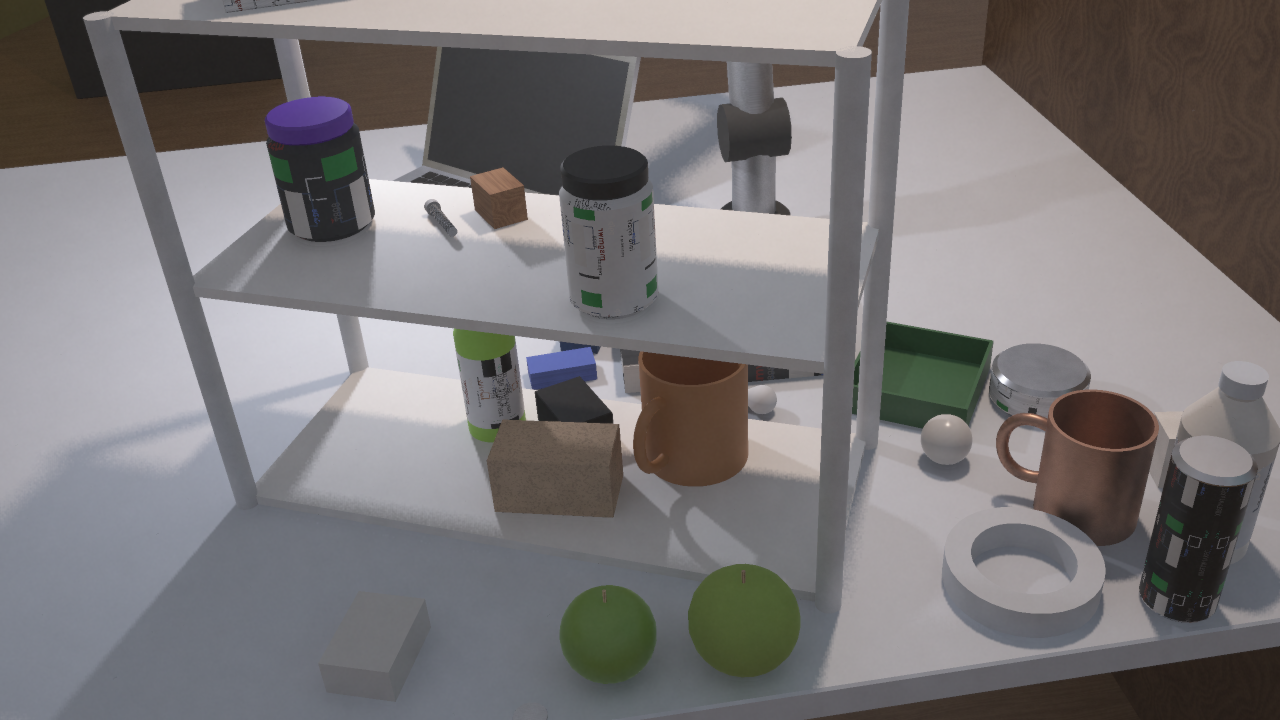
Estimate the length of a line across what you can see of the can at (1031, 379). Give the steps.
Actual span ~ 8.4 cm
Endpoints: (990, 376), (1089, 384)
Span in the image = sqrt((1089 - 990)**2 + (384 - 376)**2) = 99 px
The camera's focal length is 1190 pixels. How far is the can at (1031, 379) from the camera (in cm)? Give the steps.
Depth = focal length * actual span / span in the image = 1190 * 8.4 / 99 = 101.0 cm
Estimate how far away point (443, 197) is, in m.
1.008
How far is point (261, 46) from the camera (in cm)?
374.2
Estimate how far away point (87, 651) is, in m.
0.887
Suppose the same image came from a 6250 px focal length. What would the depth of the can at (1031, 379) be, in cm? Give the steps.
Depth = focal length * actual span / span in the image = 6250 * 8.4 / 99 = 530.3 cm
